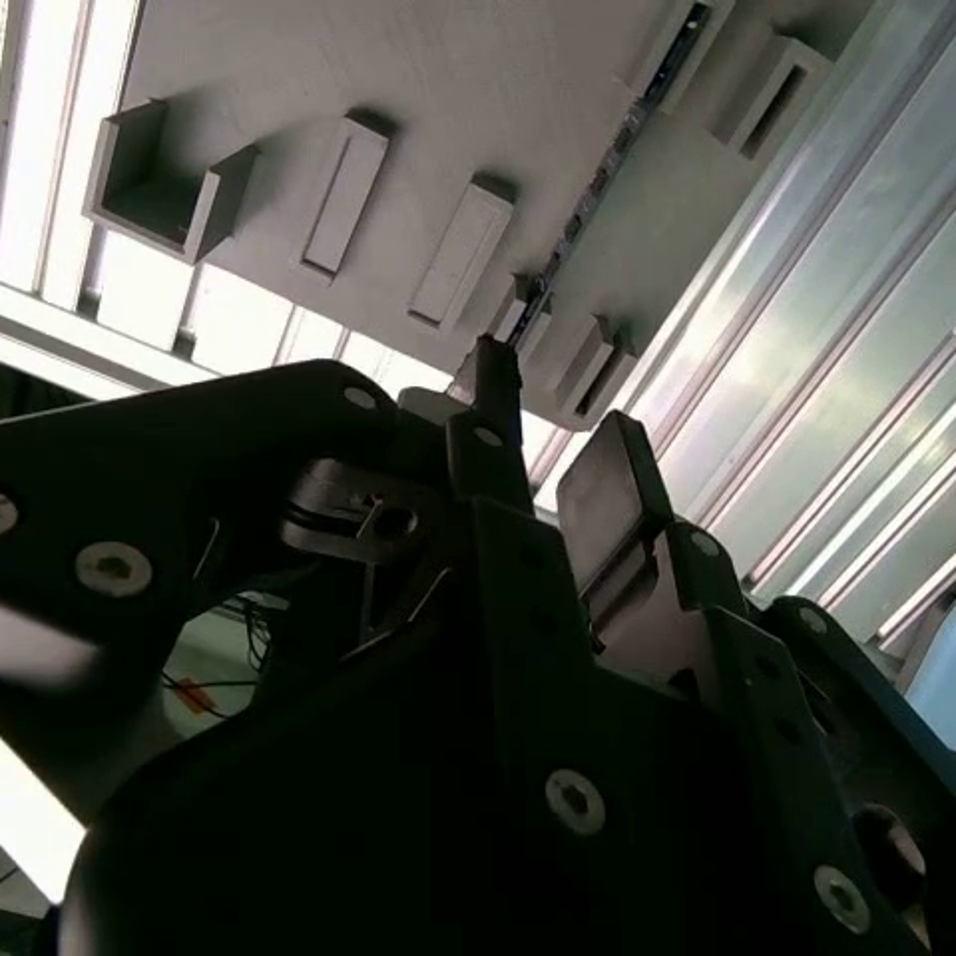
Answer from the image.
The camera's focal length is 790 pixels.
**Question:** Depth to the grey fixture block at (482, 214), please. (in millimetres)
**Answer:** 275

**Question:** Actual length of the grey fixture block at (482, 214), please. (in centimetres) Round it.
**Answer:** 5

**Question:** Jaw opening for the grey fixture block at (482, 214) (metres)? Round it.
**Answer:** 0.02

